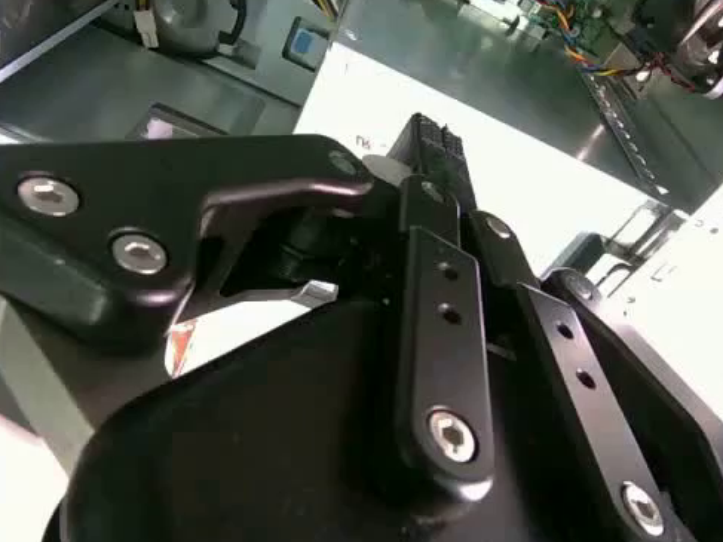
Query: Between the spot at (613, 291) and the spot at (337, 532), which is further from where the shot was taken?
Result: spot at (613, 291)
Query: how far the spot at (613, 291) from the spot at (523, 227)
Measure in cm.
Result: 4.4
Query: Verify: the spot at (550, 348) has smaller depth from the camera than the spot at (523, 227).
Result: yes
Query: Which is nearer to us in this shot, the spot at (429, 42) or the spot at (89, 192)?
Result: spot at (89, 192)
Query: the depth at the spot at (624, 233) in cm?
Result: 22.5
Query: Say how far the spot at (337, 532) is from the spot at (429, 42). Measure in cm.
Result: 21.3
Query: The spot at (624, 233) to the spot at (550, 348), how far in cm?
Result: 15.2
